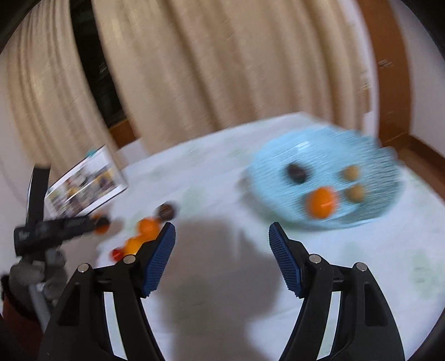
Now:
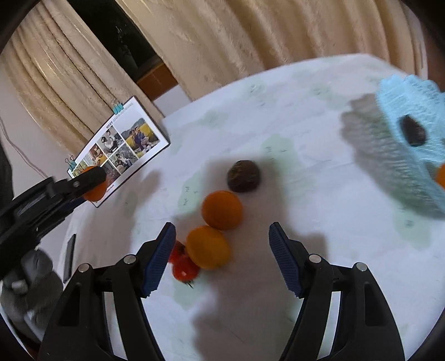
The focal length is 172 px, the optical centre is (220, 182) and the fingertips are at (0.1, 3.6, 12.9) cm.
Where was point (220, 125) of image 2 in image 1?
[162, 178]
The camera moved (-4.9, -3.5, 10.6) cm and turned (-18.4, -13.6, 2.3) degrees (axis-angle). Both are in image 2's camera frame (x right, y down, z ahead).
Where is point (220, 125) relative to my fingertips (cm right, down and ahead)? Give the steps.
In image 1: (162, 178)
Lens distortion: too large to triangulate
Estimated depth ≈ 30.4 cm
Right of the camera ≈ 0.0 cm
Down from the camera ≈ -10.4 cm
From the fingertips = (right, down, depth) − fingertips = (0.0, -10.4, 30.4) − (0.1, 3.6, 12.9) = (-0.1, -14.0, 17.5) cm
Between the fingers? no
